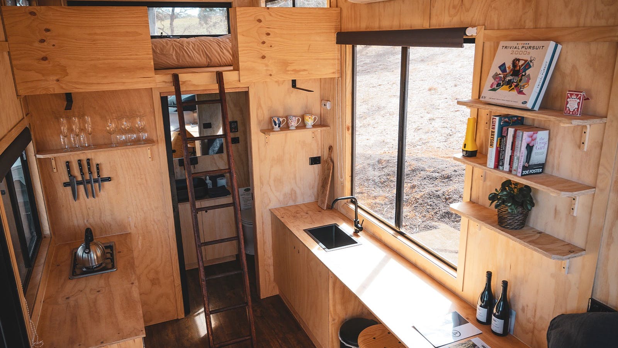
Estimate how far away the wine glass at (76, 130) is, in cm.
342.2
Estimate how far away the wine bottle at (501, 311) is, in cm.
235.7
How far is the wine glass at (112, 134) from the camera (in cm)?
350.8
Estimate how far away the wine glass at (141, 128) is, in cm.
365.4
